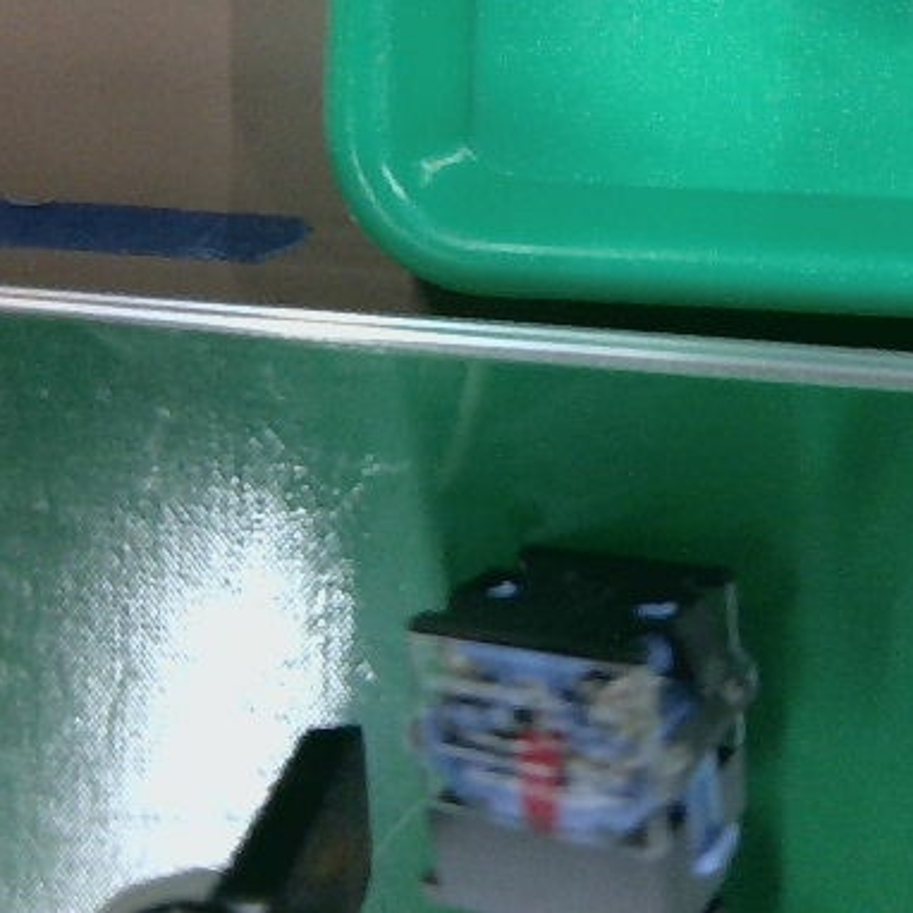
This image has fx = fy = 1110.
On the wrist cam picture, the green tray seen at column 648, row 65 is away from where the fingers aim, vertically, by 10.4 cm up.
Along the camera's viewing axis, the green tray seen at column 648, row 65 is 21.5 cm out.
